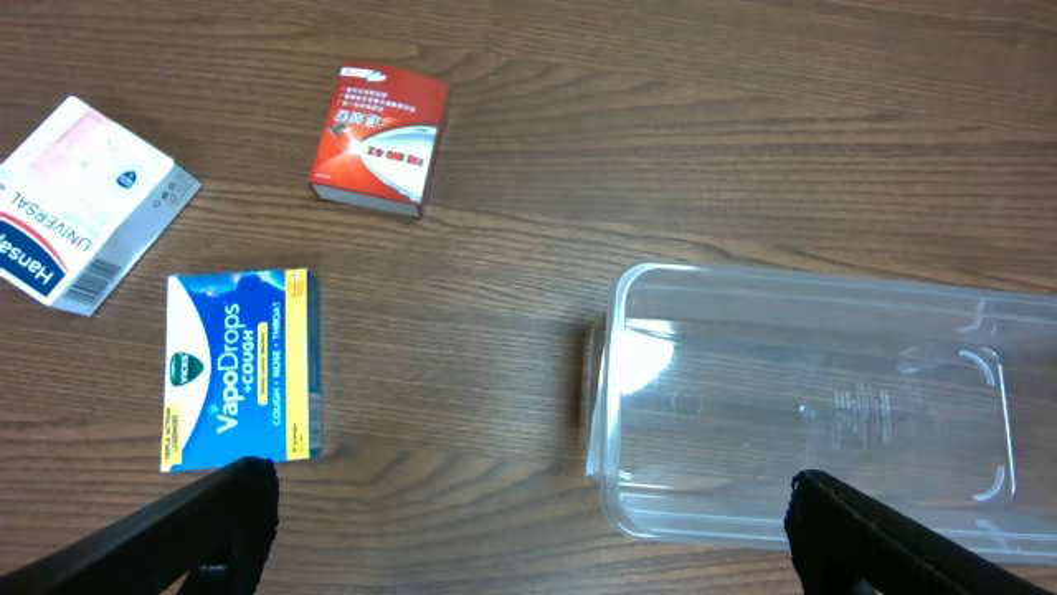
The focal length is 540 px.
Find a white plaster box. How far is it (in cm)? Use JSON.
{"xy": [83, 197], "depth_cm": 31.0}
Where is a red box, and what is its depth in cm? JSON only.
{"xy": [380, 136], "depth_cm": 33.6}
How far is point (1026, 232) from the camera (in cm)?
40.4
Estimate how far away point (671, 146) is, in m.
0.391
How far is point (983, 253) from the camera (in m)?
0.397
